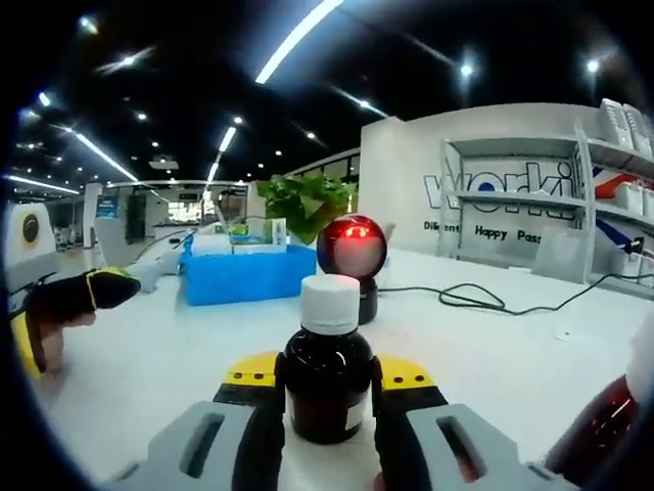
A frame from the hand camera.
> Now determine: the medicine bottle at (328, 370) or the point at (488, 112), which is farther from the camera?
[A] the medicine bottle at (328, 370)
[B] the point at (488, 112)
B
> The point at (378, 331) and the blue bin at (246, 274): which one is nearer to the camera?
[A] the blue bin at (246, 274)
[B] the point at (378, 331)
B
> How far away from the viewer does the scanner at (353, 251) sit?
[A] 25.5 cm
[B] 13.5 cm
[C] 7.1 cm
A
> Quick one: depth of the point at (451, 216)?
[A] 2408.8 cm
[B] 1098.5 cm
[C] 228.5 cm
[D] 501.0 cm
C
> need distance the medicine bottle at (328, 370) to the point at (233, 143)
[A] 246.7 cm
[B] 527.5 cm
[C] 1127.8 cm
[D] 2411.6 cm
B
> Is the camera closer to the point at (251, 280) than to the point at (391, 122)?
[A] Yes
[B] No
A
